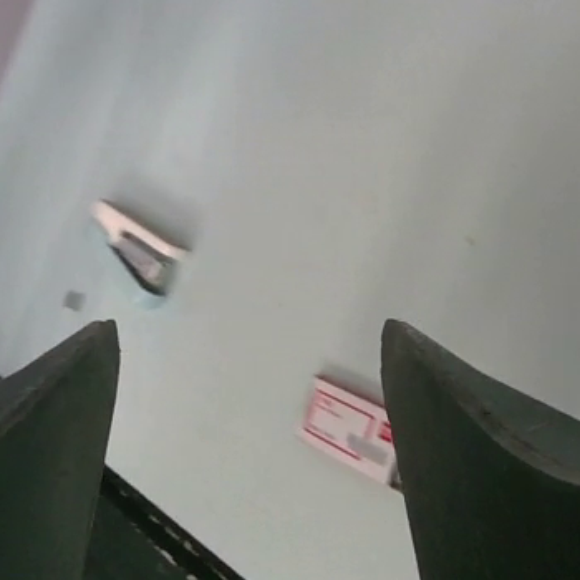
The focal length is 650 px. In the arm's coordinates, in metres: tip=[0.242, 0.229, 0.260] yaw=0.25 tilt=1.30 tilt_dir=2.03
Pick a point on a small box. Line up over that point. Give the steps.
Small box: pixel (347, 425)
Going straight down, the gripper lands at: (531, 417)
Error right in the picture ≈ -0.101 m
Error up in the picture ≈ 0.001 m
Picture right, in the arm's axes = (cos(yaw), sin(yaw)) = (cos(0.25), sin(0.25)) = (0.969, 0.247)
Picture up, in the arm's axes = (-sin(yaw), cos(yaw)) = (-0.247, 0.969)
Move = error right * picture right + error up * picture up = -0.101 * (0.969, 0.247) + 0.001 * (-0.247, 0.969) = (-0.098, -0.024) m
Goal = tip + move = (0.242, 0.229) + (-0.098, -0.024) = (0.144, 0.205) m
Length of the move = sqrt((-0.098)^2 + (-0.024)^2) = 0.101 m
Lined up already (within 0.02 m)? 0.101 >= 0.02, so no
